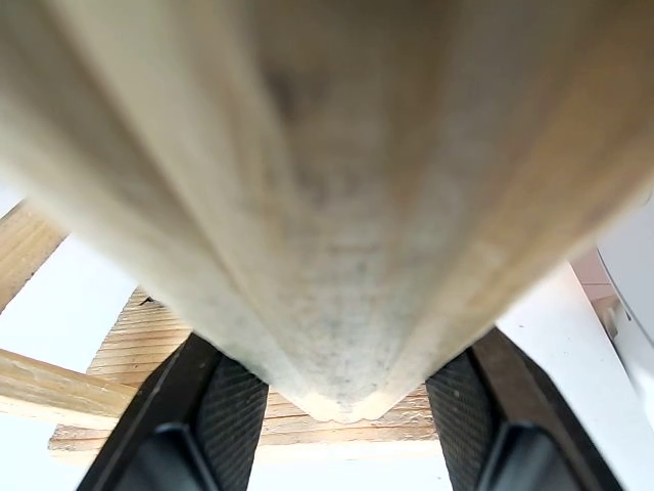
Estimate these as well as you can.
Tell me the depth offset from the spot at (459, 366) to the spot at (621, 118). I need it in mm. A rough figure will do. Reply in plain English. That's about -32 mm.
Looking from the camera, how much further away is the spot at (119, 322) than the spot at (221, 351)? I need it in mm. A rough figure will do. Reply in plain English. Estimated 138 mm.
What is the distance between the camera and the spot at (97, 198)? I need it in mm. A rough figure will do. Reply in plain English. It's 39 mm away.
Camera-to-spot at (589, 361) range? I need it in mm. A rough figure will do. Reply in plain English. 207 mm or so.
